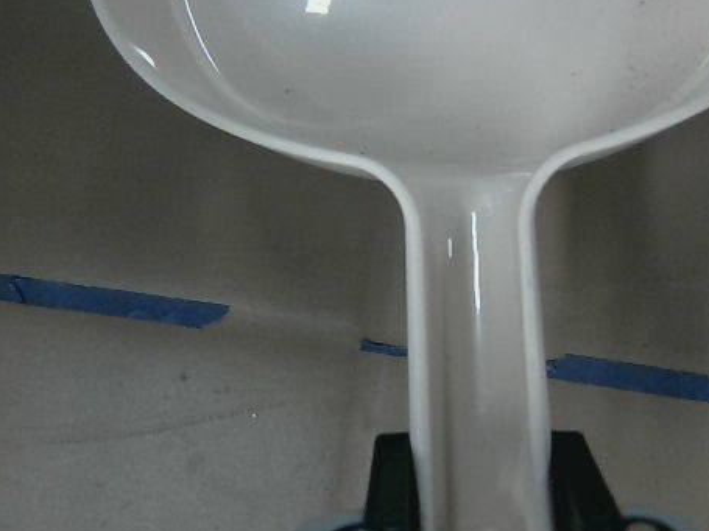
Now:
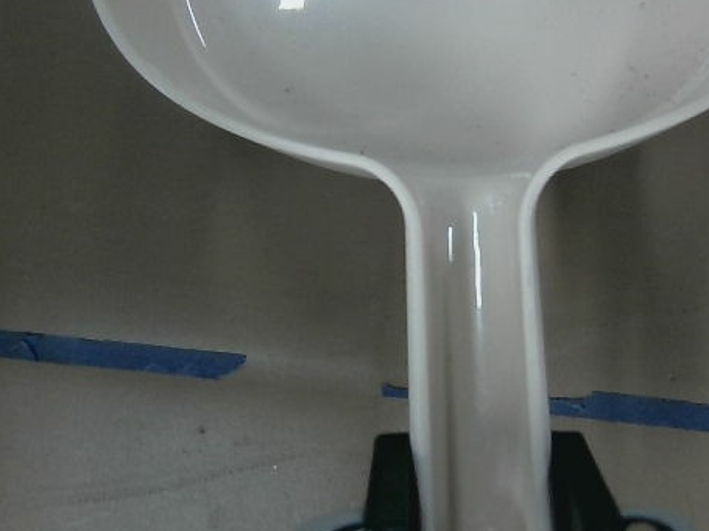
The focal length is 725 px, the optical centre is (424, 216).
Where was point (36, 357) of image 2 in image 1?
[23, 299]
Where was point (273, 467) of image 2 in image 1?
[252, 416]
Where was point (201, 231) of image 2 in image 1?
[189, 182]
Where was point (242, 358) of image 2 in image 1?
[225, 309]
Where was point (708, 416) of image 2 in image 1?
[677, 382]
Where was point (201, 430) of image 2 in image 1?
[183, 377]
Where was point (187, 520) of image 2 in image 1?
[166, 464]
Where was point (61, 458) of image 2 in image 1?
[45, 399]
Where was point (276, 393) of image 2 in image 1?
[257, 344]
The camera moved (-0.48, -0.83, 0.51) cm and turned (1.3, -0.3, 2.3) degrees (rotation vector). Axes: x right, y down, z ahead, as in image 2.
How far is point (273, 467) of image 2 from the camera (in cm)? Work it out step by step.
Same point in image 1: (252, 416)
Lens distortion: small
Corrected for the turn = (252, 416) rotated by (-1.3, 0.3, -2.3) degrees = (263, 440)
Parallax in y = 440 − 467 = -27 px
Pixels from centre = 440 − 216 = 224 px
Depth = (focal length × move down − pixels from centre × move ahead) / parallax = (725 × (-0.83) − 224 × 0.51) / (-27) = (-601.75 − 114.24) / (-27) = -715.99 / (-27) = 26.5 cm
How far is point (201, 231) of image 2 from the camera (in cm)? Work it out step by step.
Same point in image 1: (189, 182)
Lens distortion: small
Corrected for the turn = (189, 182) rotated by (-1.3, 0.3, -2.3) degrees = (192, 208)
Parallax in y = 208 − 231 = -23 px
Pixels from centre = 208 − 216 = -8 px
Depth = (focal length × move down − pixels from centre × move ahead) / parallax = (725 × (-0.83) − (-8) × 0.51) / (-23) = (-601.75 − (-4.08)) / (-23) = -597.67 / (-23) = 26.0 cm
